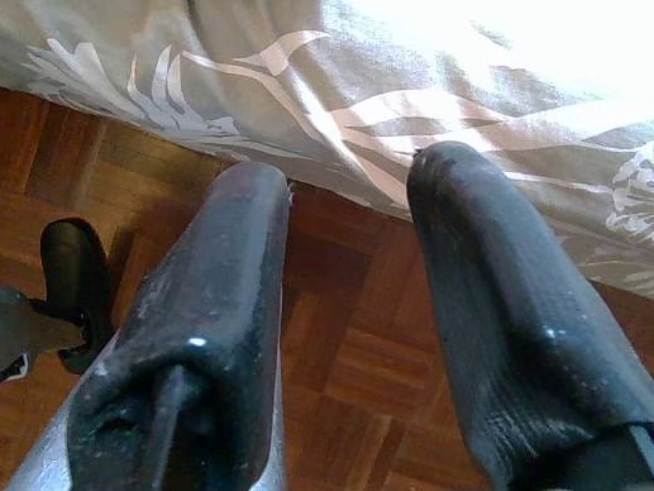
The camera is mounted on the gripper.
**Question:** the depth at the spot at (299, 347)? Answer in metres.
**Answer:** 0.729

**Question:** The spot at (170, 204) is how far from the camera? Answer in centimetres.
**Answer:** 67.4

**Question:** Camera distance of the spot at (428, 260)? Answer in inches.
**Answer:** 3.6

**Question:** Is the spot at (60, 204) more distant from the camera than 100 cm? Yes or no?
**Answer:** no

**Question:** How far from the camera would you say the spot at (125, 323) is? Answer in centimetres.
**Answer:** 6.4

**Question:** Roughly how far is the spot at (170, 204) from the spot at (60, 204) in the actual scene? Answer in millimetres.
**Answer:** 145

